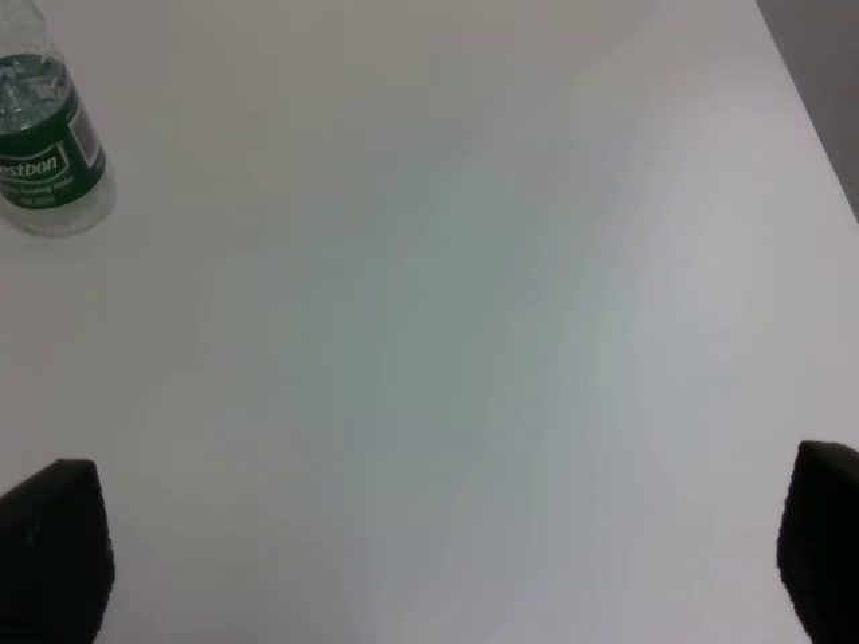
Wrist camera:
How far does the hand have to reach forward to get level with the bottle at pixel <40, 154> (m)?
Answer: 0.249 m
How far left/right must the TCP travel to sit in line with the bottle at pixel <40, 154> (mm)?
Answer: left 167 mm
